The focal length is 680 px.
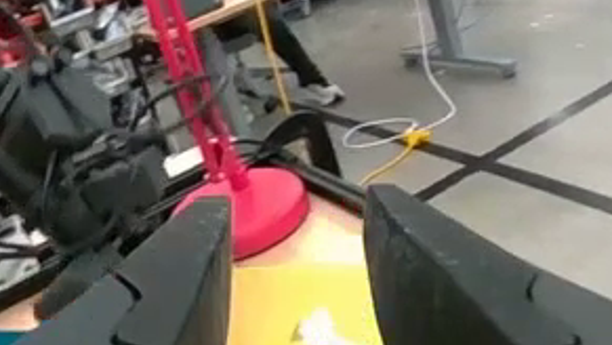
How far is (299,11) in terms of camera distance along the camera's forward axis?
5.069 m

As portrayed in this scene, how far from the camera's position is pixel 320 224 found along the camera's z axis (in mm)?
669

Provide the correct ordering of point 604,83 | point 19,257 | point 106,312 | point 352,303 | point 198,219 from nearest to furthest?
point 106,312
point 198,219
point 352,303
point 19,257
point 604,83

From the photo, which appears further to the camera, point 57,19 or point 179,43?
point 57,19

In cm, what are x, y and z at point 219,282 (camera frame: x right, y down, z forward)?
(-1.1, 1.4, 8.5)

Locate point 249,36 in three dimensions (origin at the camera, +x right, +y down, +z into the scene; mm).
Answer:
(-291, -681, 3349)

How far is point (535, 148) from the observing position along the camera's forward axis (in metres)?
2.460

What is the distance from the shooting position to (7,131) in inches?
19.26

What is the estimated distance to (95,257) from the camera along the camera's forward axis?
536mm

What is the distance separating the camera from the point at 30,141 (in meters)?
0.480

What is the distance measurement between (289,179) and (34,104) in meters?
0.312

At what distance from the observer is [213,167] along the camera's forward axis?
686 mm

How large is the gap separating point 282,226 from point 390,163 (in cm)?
204.3

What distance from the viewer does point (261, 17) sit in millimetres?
2543

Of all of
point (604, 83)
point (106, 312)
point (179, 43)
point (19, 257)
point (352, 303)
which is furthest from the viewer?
point (604, 83)

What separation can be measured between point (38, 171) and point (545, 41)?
3.169 m

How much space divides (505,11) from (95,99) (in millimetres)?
3713

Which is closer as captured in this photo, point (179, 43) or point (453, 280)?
point (453, 280)

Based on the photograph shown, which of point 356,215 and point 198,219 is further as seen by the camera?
point 356,215

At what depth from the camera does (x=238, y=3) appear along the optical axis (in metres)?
2.339

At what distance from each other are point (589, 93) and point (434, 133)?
1.949 feet

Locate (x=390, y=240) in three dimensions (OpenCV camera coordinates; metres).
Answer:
(0.011, 0.009, 0.093)

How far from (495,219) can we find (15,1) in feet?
5.452
